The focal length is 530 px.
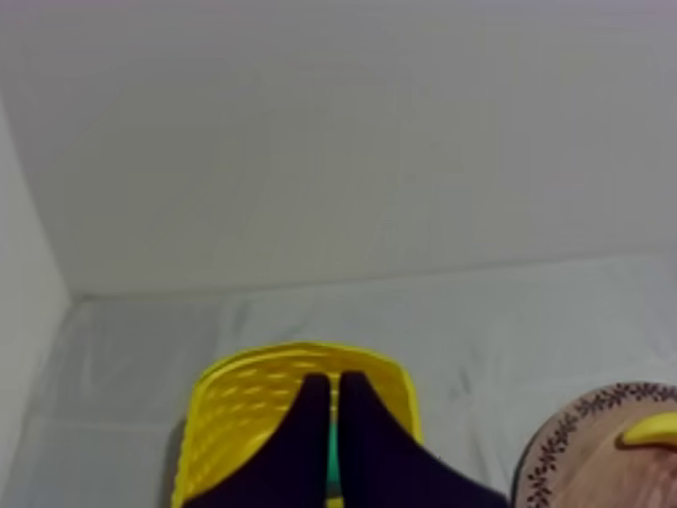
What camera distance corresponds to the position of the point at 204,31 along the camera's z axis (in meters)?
0.527

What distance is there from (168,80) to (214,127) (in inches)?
3.14

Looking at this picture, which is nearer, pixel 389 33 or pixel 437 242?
pixel 389 33

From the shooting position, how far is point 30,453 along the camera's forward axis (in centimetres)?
51.6

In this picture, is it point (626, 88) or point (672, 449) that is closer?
point (672, 449)

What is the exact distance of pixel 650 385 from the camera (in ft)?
1.631

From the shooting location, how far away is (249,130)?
1.965 ft

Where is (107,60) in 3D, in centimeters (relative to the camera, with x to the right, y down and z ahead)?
(-26.7, -22.7, 53.6)

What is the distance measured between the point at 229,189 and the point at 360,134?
177 mm

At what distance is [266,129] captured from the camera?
1.969ft

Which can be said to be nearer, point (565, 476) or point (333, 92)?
point (565, 476)

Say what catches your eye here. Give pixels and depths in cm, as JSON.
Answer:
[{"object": "yellow lattice basket", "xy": [245, 407], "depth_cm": 49.1}]

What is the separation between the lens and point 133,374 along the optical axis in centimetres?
61.2

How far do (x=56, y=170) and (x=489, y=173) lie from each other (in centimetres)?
56.5

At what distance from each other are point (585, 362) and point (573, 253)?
21.0 cm

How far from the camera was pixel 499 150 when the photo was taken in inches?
24.73

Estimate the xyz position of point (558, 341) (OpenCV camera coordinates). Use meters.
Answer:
(0.268, 0.105, 0.589)

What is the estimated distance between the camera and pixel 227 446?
0.450 m
